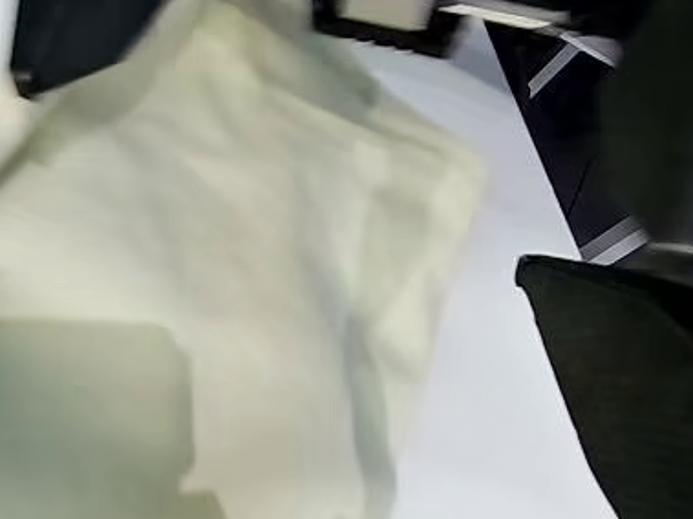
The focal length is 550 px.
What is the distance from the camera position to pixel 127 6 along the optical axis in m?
0.112

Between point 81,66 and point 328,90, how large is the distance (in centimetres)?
17.2

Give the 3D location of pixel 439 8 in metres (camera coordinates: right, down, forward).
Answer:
(0.023, -0.063, 0.143)

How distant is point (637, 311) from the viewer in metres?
0.073

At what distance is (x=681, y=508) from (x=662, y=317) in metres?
0.022

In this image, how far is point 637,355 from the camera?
72 millimetres

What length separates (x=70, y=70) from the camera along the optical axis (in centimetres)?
10.0

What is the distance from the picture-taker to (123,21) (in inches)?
4.39

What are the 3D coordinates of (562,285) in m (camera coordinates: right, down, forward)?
(0.034, 0.004, 0.091)

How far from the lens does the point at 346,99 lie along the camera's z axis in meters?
0.268

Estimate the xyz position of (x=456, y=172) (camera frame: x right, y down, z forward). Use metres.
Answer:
(0.053, -0.042, 0.276)

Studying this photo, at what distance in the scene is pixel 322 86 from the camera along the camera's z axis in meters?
0.264

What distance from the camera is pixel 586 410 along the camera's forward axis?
8.4 centimetres

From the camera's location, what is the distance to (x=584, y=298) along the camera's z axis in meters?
0.085
